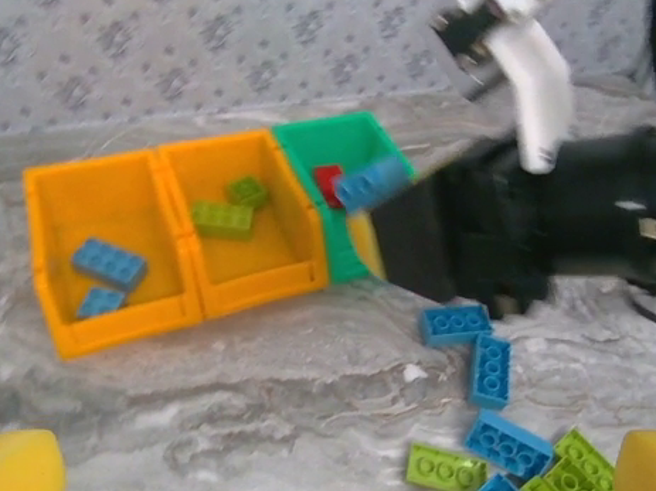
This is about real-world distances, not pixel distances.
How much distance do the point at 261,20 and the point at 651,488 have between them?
680 mm

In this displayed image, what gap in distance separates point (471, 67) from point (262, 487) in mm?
351

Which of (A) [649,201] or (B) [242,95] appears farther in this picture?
(B) [242,95]

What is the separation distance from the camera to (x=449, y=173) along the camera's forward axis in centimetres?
22.9

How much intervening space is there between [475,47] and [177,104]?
22.88 inches

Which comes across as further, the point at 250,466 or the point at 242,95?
the point at 242,95

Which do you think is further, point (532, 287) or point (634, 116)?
point (634, 116)

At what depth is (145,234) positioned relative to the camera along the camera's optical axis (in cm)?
57.3

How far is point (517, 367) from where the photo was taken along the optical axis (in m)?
0.53

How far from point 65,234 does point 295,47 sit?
1.198ft

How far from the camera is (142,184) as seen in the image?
56.4 centimetres

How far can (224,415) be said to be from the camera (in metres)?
0.46

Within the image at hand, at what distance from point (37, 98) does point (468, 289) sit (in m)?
0.61

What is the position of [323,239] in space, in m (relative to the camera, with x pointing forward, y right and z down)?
(0.517, -0.004, -0.005)

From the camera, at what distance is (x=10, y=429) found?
43.3 centimetres

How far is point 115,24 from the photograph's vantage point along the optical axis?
62.0cm

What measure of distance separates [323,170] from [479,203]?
0.43 m

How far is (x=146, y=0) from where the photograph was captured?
613mm

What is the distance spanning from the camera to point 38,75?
0.63 meters

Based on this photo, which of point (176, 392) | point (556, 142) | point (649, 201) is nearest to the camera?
point (649, 201)

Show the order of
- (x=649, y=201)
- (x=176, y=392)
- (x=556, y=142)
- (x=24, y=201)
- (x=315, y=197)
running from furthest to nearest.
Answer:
(x=24, y=201) → (x=315, y=197) → (x=176, y=392) → (x=556, y=142) → (x=649, y=201)

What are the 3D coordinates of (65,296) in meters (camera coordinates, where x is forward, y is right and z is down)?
(0.499, -0.237, 0.046)

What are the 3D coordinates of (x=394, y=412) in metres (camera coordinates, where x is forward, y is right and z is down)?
(0.481, 0.058, 0.145)
